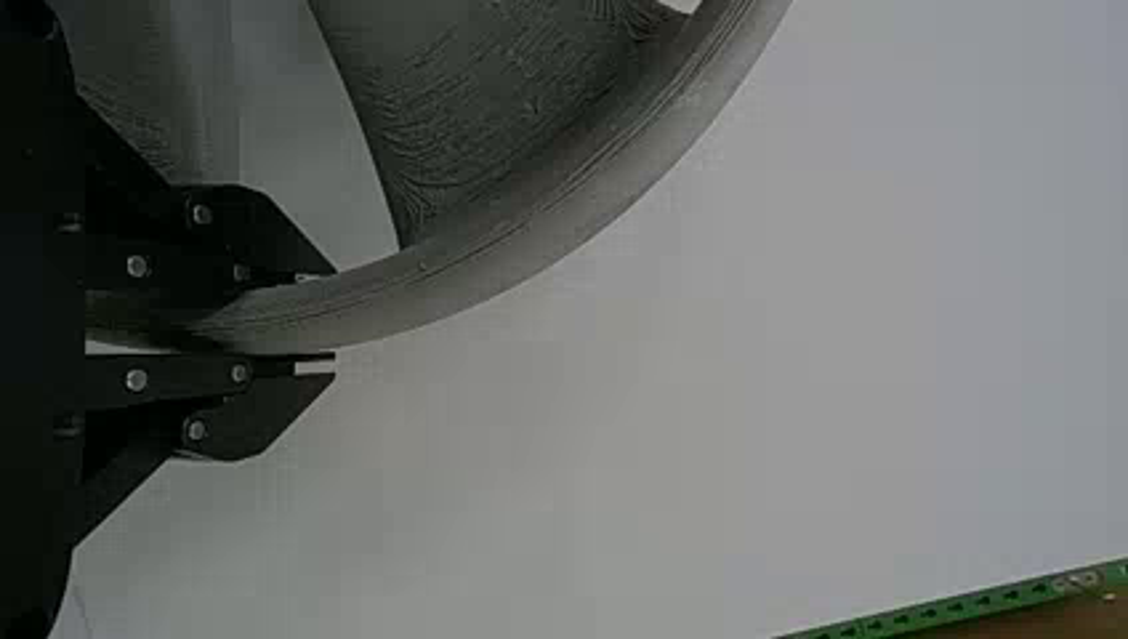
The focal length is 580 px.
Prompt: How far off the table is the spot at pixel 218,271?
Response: 11.0cm.

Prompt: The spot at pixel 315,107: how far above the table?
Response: 0.0cm.

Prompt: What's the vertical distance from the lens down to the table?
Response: 21.5cm.

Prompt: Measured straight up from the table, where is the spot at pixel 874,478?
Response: 0.0cm.

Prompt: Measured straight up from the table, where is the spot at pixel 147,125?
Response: 7.9cm.

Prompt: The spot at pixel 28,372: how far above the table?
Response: 15.1cm.

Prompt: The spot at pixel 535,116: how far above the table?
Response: 8.5cm.

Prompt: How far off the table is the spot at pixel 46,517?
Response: 15.1cm.

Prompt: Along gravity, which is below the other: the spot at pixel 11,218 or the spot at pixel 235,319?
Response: The spot at pixel 235,319.

